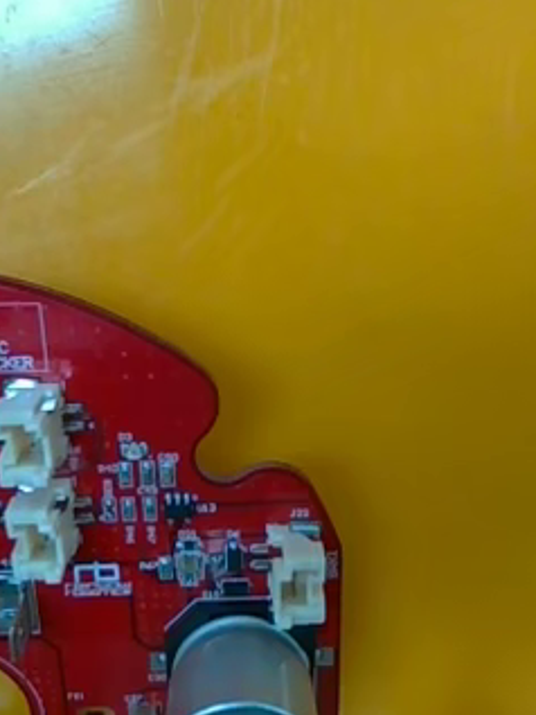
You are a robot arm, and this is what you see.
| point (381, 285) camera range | 0.10 m |
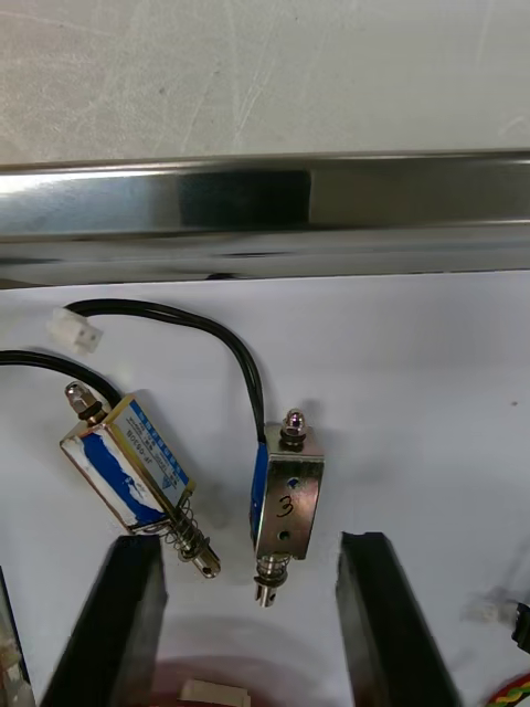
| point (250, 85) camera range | 0.09 m |
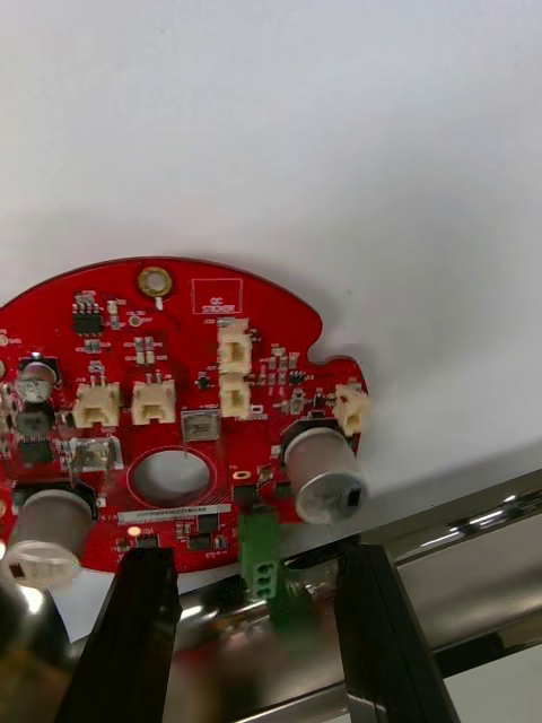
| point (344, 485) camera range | 0.09 m |
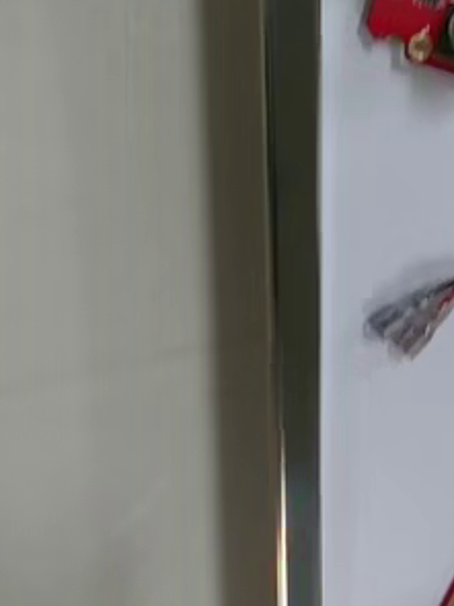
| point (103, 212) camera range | 0.19 m |
